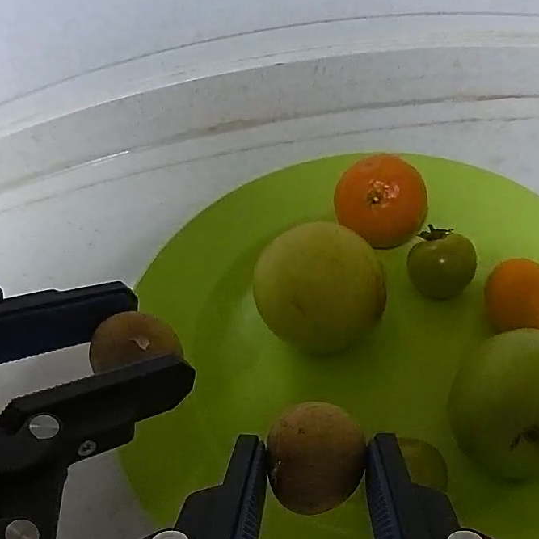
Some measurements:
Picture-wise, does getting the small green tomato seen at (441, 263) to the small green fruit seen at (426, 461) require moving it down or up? down
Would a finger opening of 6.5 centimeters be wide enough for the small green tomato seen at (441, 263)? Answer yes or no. yes
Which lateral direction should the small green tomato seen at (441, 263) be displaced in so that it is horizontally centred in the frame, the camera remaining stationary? left
